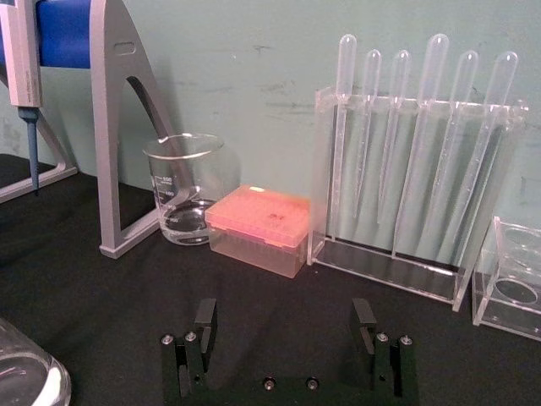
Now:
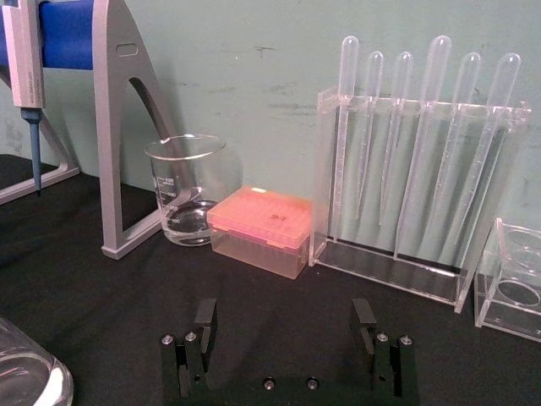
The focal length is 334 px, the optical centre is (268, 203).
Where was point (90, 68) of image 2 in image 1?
[88, 66]
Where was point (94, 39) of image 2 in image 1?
[91, 38]
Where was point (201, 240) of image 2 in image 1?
[199, 239]
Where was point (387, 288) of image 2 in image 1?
[386, 287]
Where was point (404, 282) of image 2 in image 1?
[402, 280]
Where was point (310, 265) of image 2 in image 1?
[309, 264]
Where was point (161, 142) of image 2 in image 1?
[159, 141]
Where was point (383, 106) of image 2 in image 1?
[381, 105]
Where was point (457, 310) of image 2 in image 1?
[455, 309]
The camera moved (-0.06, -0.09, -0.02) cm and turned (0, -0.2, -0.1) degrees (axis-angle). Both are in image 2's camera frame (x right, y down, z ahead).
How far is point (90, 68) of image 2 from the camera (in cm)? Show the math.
Same point in image 1: (88, 66)
Lens distortion: small
Without the rotation = (88, 66) rotated by (0, 0.2, 0.1) degrees = (90, 66)
Disparity in y = 66 - 68 = -2 px, too small to triangulate
Depth by eye ≈ 34.9 cm
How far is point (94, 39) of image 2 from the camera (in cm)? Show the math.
Same point in image 1: (91, 38)
Lens distortion: small
Without the rotation = (91, 38) rotated by (0, 0.2, 0.1) degrees = (93, 38)
Disparity in x = 93 - 94 = -1 px, too small to triangulate
Depth by eye ≈ 32.3 cm
